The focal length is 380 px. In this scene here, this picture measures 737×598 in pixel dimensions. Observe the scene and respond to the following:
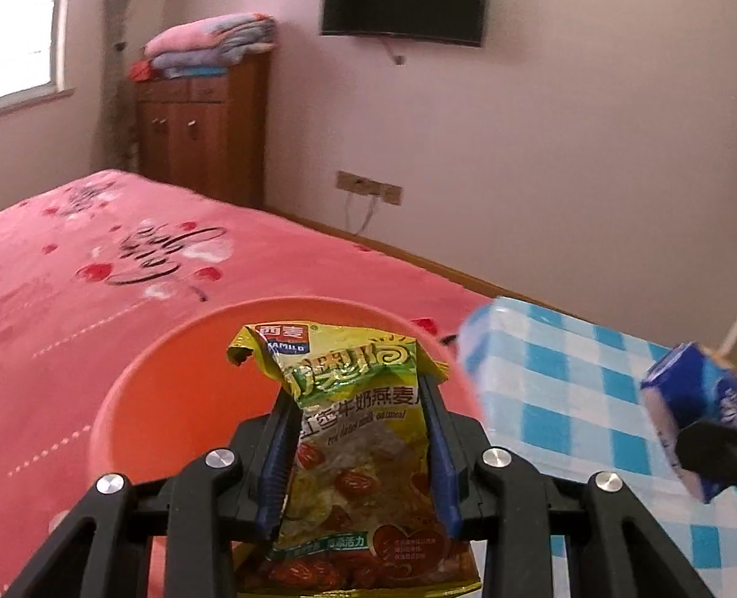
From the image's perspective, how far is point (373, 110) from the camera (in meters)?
1.530

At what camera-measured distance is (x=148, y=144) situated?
1899mm

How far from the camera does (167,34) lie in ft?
4.418

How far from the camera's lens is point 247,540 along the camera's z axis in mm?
64

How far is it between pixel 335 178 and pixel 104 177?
42.41 inches

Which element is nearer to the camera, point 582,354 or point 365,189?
point 582,354

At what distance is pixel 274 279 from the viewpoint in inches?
27.29

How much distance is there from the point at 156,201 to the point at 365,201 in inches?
40.25

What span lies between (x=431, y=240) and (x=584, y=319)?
791 mm

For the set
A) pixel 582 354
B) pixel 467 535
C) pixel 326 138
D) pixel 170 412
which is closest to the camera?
pixel 467 535

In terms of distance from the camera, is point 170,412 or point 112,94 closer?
point 170,412

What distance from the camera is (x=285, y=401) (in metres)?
0.097

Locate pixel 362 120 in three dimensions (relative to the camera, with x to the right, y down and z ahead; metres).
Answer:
(-0.024, -0.804, 1.579)

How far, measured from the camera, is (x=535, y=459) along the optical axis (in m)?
0.306

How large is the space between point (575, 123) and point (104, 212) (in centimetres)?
162.3

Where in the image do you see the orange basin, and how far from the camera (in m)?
[167, 399], 0.219 m

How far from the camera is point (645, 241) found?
1.216 meters

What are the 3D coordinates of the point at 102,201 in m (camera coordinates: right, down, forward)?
(-0.844, -0.306, 0.959)

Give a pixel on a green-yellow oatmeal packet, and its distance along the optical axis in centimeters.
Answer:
(358, 461), 9.7 centimeters
